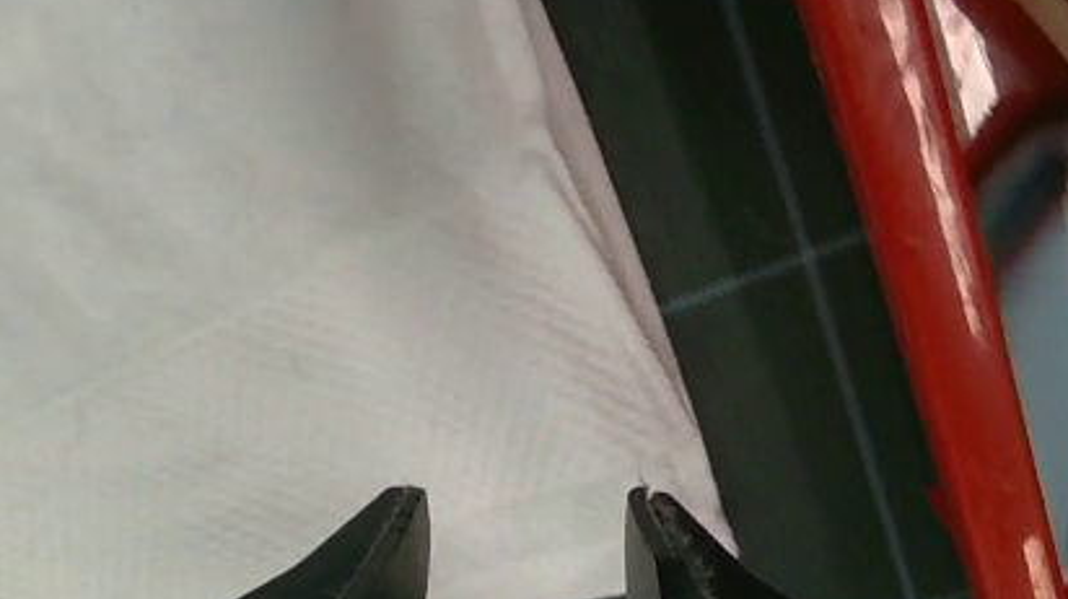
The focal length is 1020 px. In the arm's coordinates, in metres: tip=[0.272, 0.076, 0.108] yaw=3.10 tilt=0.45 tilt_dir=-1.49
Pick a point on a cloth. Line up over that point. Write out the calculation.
Cloth: pixel (164, 216)
Where the gripper would land: (549, 327)
Offset right in the picture ~ -0.082 m
Offset up in the picture ~ 0.024 m
Picture right, in the arm's axes = (cos(yaw), sin(yaw)) = (cos(3.10), sin(3.10)) = (-0.999, 0.042)
Picture up, in the arm's axes = (-sin(yaw), cos(yaw)) = (-0.042, -0.999)
Move = offset right * picture right + offset up * picture up = -0.082 * (-0.999, 0.042) + 0.024 * (-0.042, -0.999) = (0.081, -0.027) m
New position = tip + move = (0.272, 0.076) + (0.081, -0.027) = (0.353, 0.049) m
Distance to move = sqrt(0.081**2 + (-0.027)**2) = 0.085 m
Lined up already (within 0.02 m)? 0.085 >= 0.02, so no
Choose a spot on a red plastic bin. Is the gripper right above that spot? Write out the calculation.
Red plastic bin: pixel (937, 68)
Where the gripper would land: (549, 327)
Offset right in the picture ~ 0.055 m
Offset up in the picture ~ 0.062 m
Picture right, in the arm's axes = (cos(yaw), sin(yaw)) = (cos(3.10), sin(3.10)) = (-0.999, 0.042)
Picture up, in the arm's axes = (-sin(yaw), cos(yaw)) = (-0.042, -0.999)
Move = offset right * picture right + offset up * picture up = 0.055 * (-0.999, 0.042) + 0.062 * (-0.042, -0.999) = (-0.058, -0.060) m
New position = tip + move = (0.272, 0.076) + (-0.058, -0.060) = (0.214, 0.016) m
Distance to move = sqrt((-0.058)**2 + (-0.060)**2) = 0.083 m
Lined up (within 0.02 m)? 0.083 >= 0.02, so no
